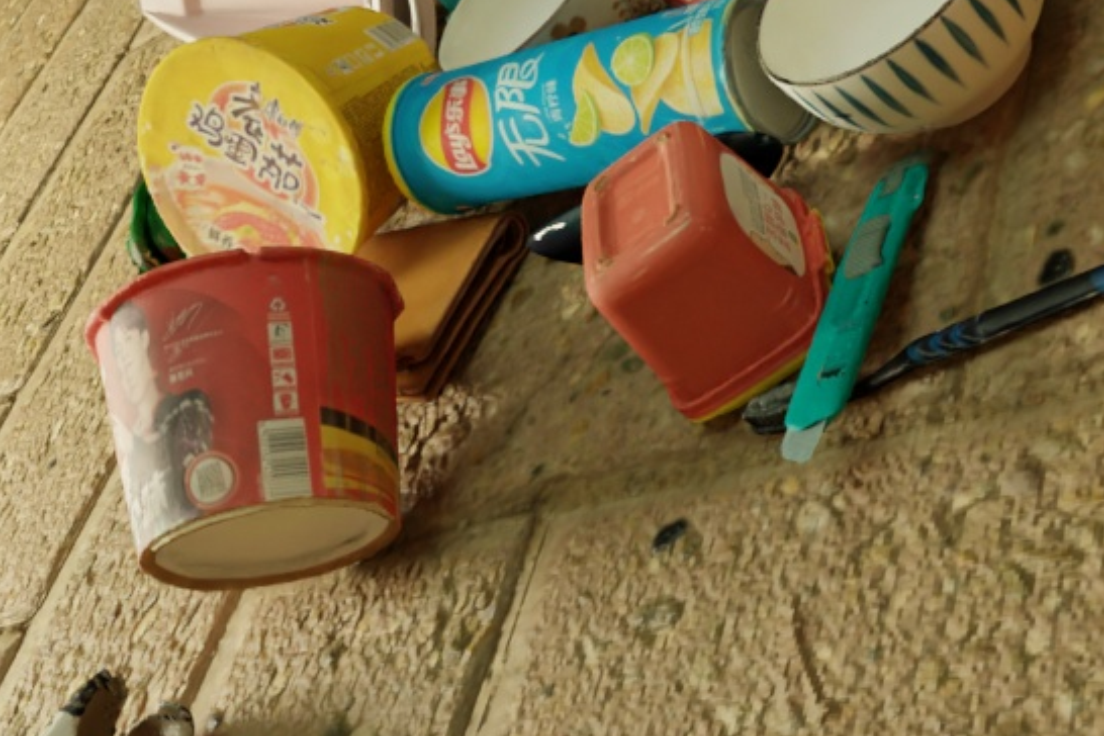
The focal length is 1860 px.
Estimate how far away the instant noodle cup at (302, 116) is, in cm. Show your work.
Opposite edges: (154, 69), (432, 69)
True size ≈ 14.3 cm
Apparent size = 432 - 154 = 278 px
Distance from the camera = focal length * true size / apparent size = 1860 * 14.3 / 278 = 95.7 cm
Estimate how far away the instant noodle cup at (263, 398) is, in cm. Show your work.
Opposite edges: (243, 250), (243, 587)
True size ≈ 14.4 cm
Apparent size = 587 - 250 = 337 px
Distance from the camera = focal length * true size / apparent size = 1860 * 14.4 / 337 = 79.5 cm
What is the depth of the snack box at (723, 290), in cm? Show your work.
Opposite edges: (621, 157), (795, 372)
True size ≈ 10.5 cm
Apparent size = sqrt((795 - 621)^2 + (372 - 157)^2) = 277 px
Distance from the camera = focal length * true size / apparent size = 1860 * 10.5 / 277 = 70.5 cm
